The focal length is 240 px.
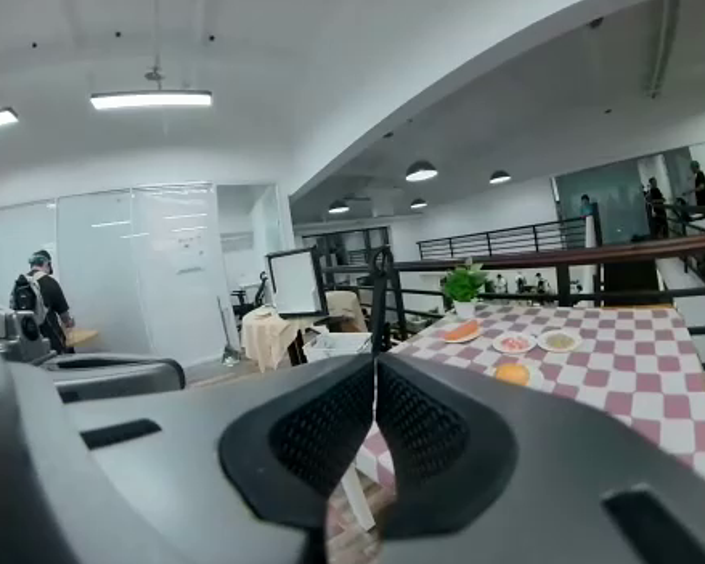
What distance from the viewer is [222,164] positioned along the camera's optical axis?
118.94 inches

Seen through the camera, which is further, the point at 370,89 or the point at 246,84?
the point at 246,84

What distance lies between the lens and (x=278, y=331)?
1.666 m

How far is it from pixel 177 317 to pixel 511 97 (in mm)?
6288

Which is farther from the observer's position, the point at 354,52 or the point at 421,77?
the point at 354,52

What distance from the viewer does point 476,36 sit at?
0.818 metres

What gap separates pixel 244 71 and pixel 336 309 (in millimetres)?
3170

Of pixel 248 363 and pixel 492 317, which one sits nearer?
pixel 492 317

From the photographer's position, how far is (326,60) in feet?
6.701

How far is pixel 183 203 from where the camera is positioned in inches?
111.36

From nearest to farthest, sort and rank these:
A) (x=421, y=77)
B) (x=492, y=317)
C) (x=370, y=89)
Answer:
(x=492, y=317), (x=421, y=77), (x=370, y=89)

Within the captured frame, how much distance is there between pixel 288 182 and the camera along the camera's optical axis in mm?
3503

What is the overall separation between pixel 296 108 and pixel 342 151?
1622 millimetres

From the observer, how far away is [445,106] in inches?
131.13

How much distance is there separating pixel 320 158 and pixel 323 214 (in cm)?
421.9

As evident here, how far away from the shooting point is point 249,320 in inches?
74.68

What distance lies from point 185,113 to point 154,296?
2.548 metres

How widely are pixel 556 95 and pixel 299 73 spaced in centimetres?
461.0

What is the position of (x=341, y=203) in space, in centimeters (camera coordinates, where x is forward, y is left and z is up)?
(582.6, 30.1, 195.6)

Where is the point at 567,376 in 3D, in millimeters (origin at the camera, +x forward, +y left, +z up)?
(502, -562, -282)

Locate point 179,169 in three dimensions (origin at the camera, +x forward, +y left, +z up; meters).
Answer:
(2.730, 2.415, 1.423)

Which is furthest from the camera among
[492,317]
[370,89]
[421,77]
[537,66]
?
[537,66]

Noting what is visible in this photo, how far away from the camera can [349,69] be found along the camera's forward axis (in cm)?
179.3
